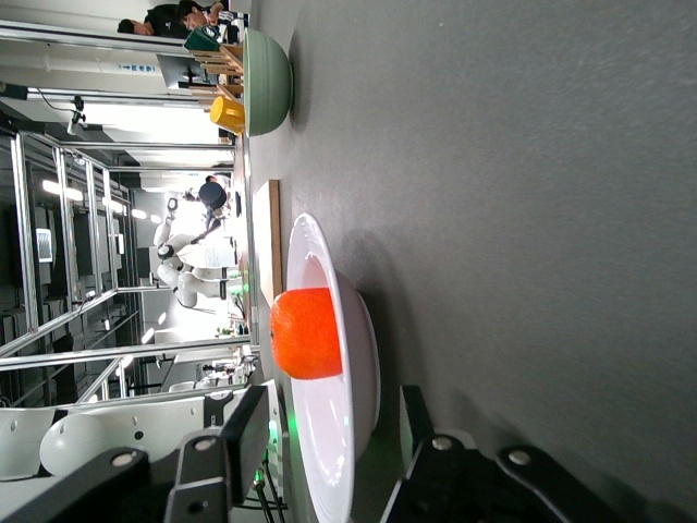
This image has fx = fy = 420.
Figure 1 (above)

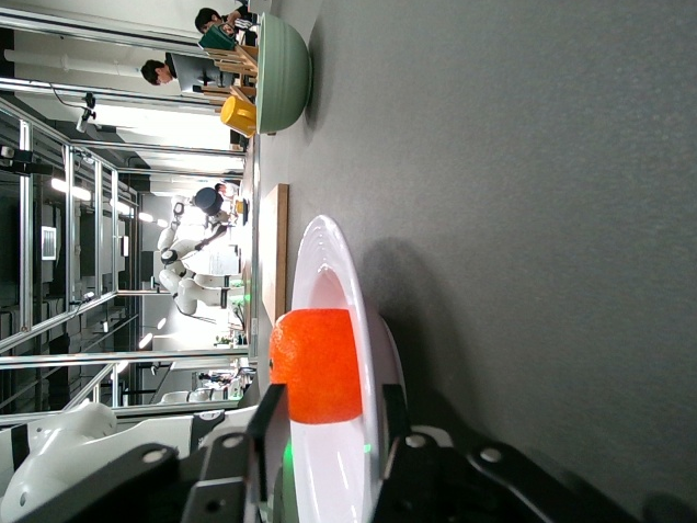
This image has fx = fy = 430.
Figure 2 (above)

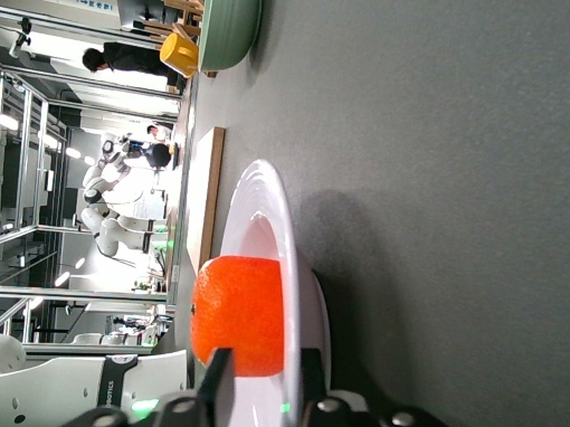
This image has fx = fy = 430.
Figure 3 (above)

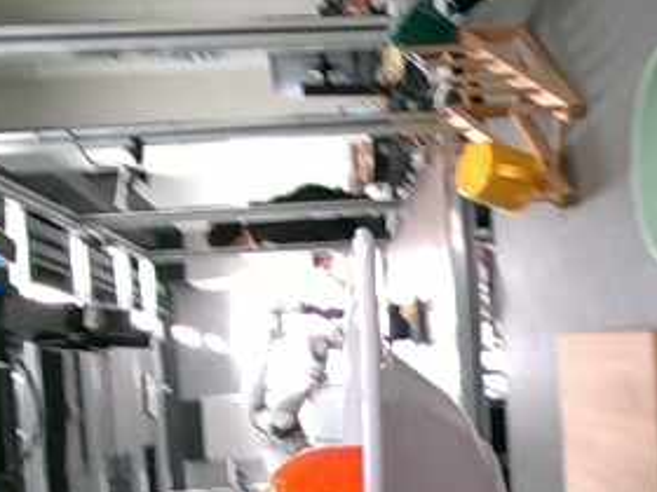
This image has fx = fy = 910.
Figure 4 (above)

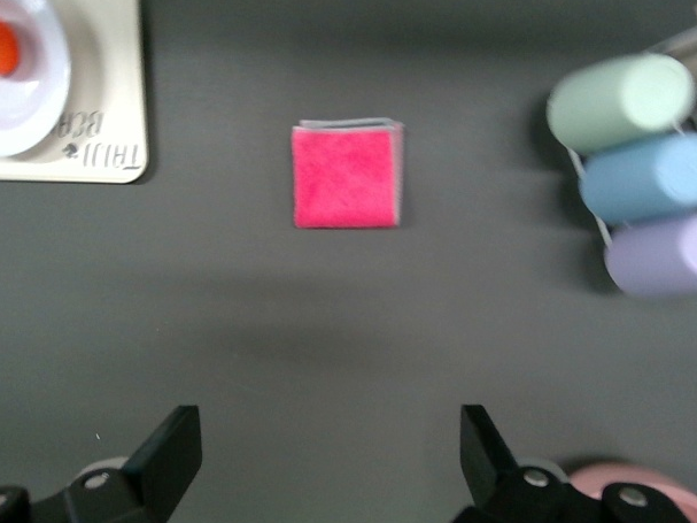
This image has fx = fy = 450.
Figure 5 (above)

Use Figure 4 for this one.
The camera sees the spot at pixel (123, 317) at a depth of 89 centimeters.
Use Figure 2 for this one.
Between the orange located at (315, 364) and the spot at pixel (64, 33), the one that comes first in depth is the orange located at (315, 364).
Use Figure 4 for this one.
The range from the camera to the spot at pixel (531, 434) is 124 centimeters.
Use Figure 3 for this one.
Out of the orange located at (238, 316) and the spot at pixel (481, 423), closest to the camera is the spot at pixel (481, 423).
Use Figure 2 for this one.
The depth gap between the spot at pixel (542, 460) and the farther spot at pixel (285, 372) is 8 centimeters.
